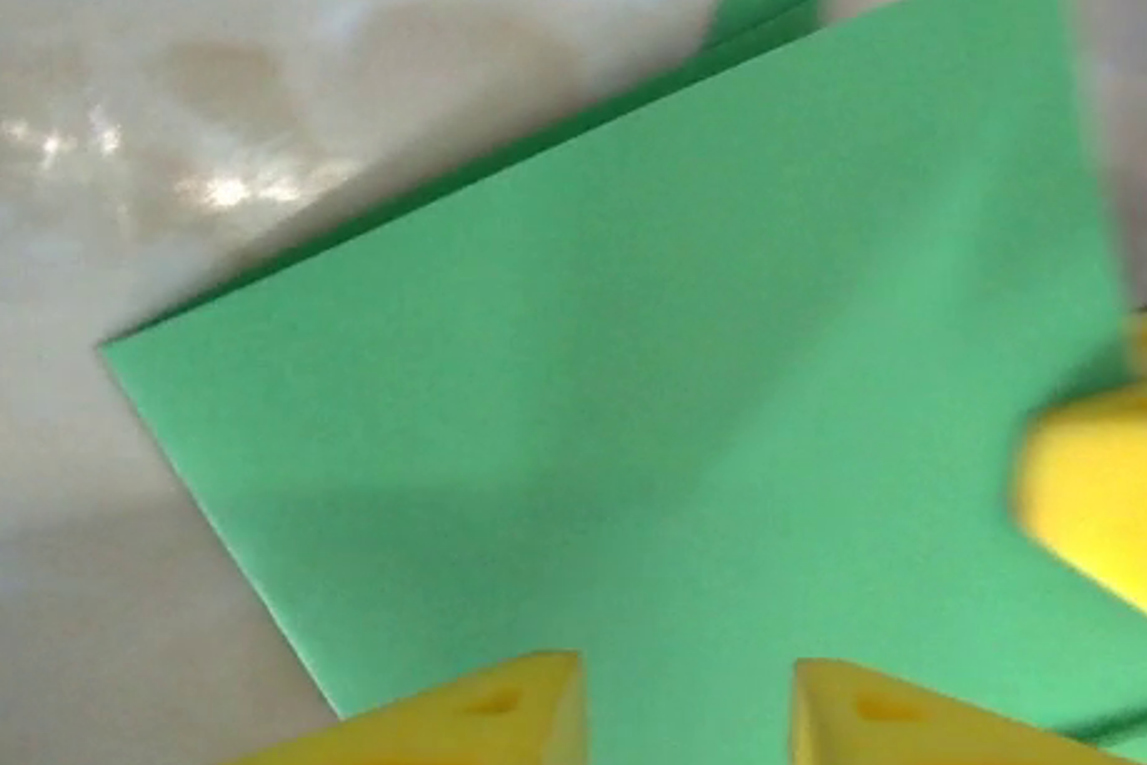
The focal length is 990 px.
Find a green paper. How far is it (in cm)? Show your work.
Location: (665, 401)
Edge pixels: (306, 659), (1124, 309)
Apparent size = sqrt((1124 - 306)^2 + (659 - 309)^2) = 890 px
Actual size ≈ 9.7 cm
Distance from the camera = focal length * actual size / apparent size = 990 * 9.7 / 890 = 10.8 cm
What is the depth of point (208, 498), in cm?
8.3
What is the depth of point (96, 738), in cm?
8.2
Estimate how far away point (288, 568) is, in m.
0.088
